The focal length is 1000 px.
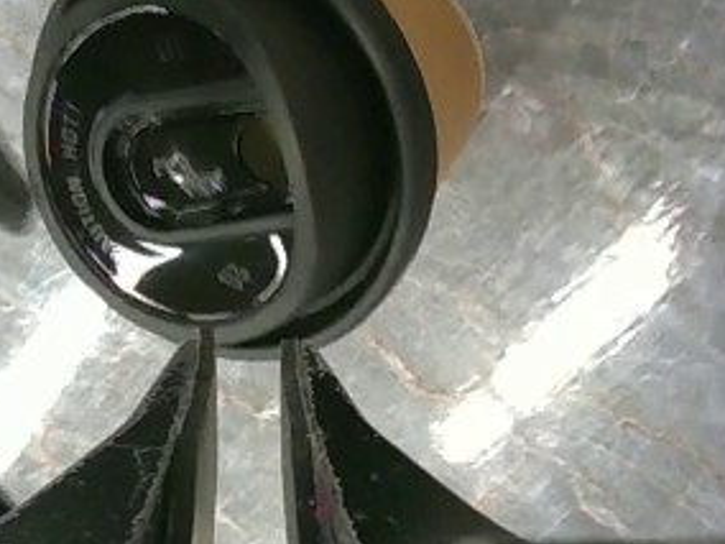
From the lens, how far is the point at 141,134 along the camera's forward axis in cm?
18.4

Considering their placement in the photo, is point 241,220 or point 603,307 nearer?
point 241,220

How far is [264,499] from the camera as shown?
0.338 metres

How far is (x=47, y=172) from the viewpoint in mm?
194

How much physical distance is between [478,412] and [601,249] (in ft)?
0.204

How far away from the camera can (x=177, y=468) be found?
10.1 cm

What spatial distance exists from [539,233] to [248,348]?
10.5cm

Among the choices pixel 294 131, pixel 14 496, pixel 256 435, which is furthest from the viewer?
pixel 14 496

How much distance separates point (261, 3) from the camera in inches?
6.56

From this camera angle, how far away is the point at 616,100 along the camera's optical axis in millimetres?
255

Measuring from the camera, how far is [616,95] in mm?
254

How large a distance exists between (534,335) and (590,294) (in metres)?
0.020

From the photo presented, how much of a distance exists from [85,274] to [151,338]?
0.137 metres

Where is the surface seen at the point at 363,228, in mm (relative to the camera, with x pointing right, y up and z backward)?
(0, 8, -176)

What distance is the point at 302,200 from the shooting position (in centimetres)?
16.5

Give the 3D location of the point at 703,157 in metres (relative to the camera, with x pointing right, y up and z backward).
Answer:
(0.083, 0.028, -0.252)

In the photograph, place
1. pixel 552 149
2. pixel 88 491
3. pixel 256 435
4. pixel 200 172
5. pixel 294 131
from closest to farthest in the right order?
pixel 88 491 < pixel 294 131 < pixel 200 172 < pixel 552 149 < pixel 256 435

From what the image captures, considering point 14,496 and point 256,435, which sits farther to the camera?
point 14,496

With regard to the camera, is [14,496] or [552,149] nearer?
[552,149]

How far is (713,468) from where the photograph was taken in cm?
27.8

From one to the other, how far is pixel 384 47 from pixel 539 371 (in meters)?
0.141

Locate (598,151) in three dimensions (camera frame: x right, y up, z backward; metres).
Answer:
(0.060, 0.031, -0.260)

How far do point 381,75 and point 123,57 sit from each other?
0.048 m
